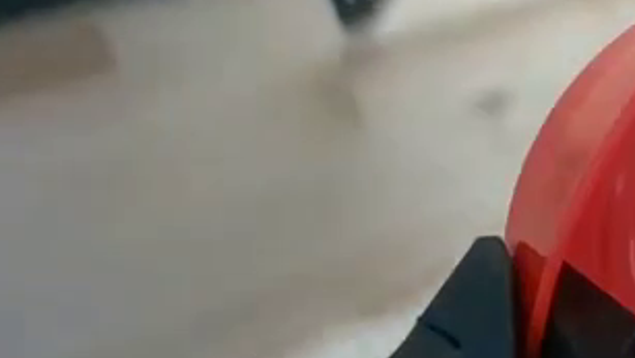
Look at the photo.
pixel (x=447, y=323) depth estimate: 74 mm.
pixel (x=131, y=356) depth from viewpoint: 309 mm.
pixel (x=464, y=19) distance from pixel (x=203, y=34): 128 mm.
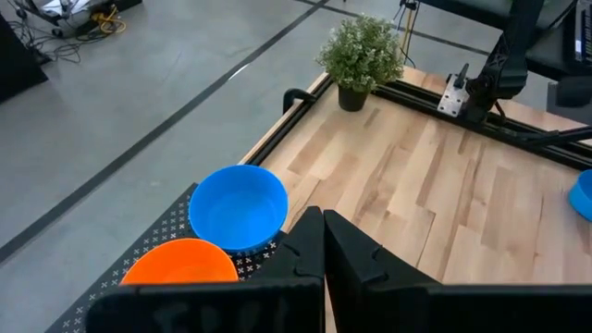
pixel (x=401, y=263) depth estimate: 68 mm.
pixel (x=21, y=252) depth from viewpoint: 1370 mm.
pixel (x=346, y=168) distance from pixel (x=348, y=135): 101 mm.
